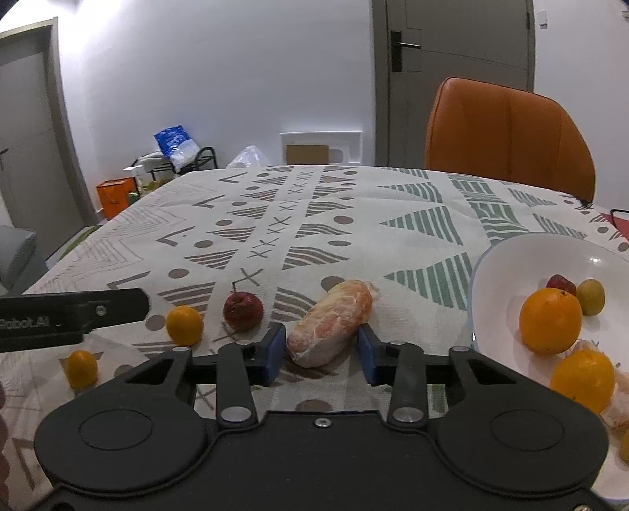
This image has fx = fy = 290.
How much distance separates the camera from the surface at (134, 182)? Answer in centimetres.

178.0

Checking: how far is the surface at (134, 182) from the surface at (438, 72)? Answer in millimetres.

2105

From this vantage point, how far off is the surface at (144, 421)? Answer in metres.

0.047

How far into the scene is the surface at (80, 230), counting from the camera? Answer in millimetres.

2051

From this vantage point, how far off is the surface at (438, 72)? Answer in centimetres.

122.0

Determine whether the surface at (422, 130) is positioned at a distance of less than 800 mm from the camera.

Nope

